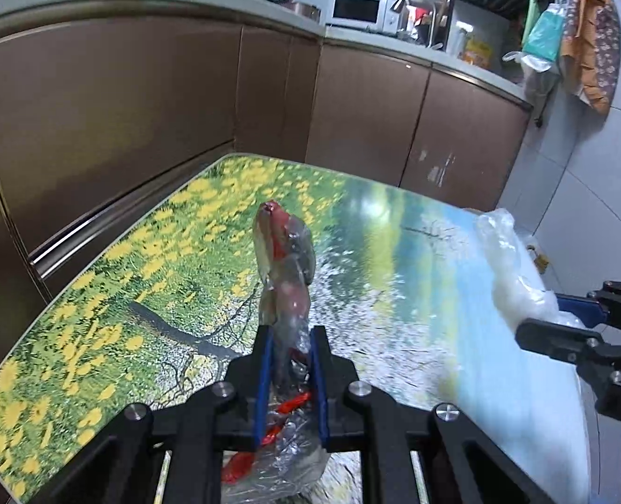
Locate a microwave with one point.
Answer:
[355,11]

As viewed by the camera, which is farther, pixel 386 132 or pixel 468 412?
pixel 386 132

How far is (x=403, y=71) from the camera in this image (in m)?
0.919

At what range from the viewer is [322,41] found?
0.936 meters

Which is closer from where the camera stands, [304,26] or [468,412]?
[468,412]

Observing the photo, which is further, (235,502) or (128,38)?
(128,38)

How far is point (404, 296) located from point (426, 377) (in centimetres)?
9.4

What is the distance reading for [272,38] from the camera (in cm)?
63.6

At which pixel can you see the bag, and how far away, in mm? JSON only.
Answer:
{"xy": [507, 271], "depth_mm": 139}

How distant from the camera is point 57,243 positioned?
29.7 cm

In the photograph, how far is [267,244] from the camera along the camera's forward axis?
126mm

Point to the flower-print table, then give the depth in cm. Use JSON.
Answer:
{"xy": [390, 233], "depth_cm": 37.1}

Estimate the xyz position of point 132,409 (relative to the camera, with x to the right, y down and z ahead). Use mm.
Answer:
(-50, 44, 61)

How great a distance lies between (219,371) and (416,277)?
22.8cm

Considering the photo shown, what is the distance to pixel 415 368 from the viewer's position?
216 millimetres

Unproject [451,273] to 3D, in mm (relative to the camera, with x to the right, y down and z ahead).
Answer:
(176, 25, 326)

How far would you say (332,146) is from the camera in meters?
1.206

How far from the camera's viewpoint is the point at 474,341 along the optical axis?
0.246 m

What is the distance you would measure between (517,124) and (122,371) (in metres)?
1.327

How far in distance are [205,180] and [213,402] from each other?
1.319ft
